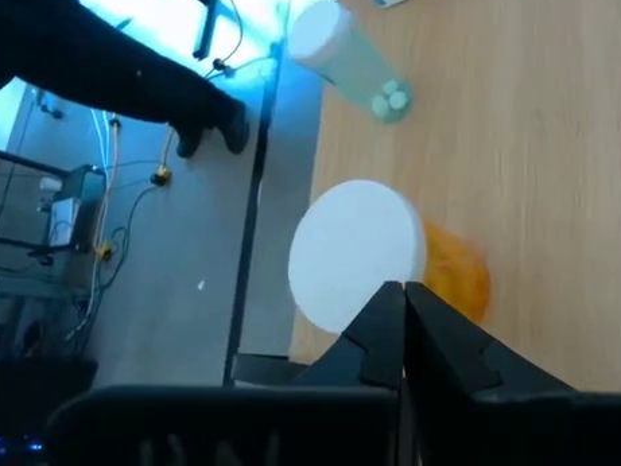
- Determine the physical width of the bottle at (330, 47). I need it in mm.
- I'd say 26 millimeters.
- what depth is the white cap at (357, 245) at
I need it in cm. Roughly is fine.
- Close to 13 centimeters.
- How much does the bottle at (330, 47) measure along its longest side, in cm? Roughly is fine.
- 6 centimeters or so.
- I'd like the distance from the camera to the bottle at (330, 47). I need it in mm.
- I'd estimate 177 millimeters.
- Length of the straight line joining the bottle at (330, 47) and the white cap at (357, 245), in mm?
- The distance is about 93 millimeters.
